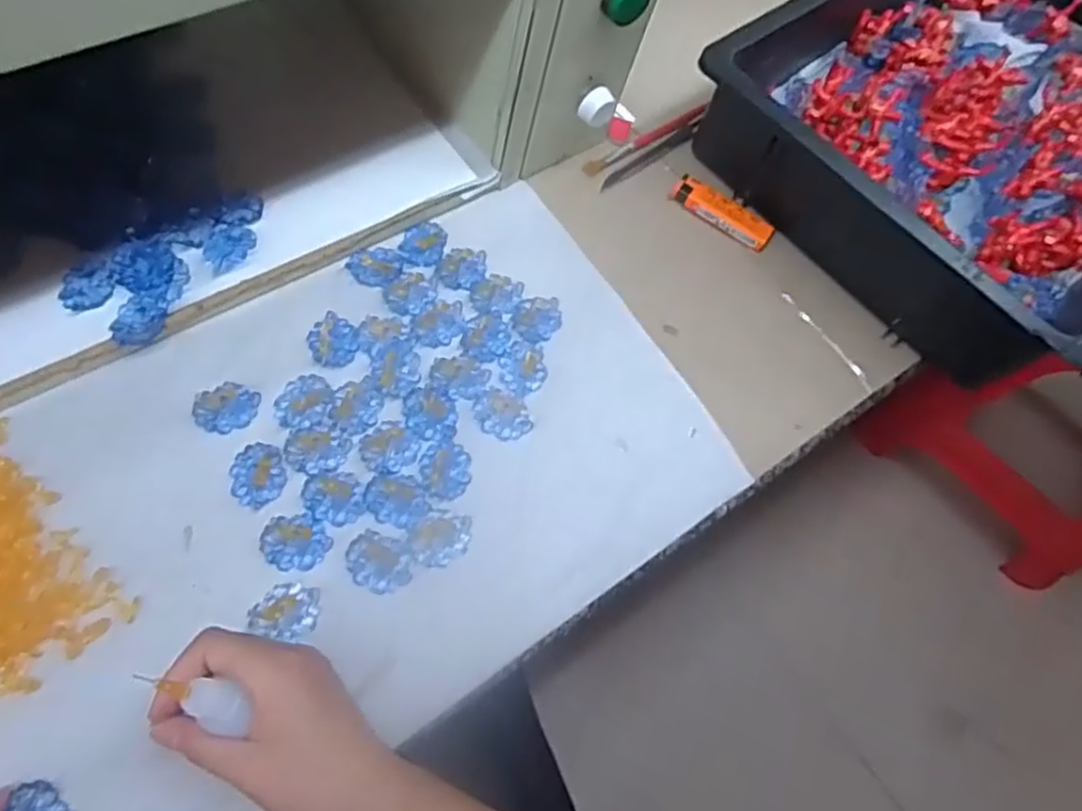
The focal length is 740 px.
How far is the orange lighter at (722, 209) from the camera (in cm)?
56.4
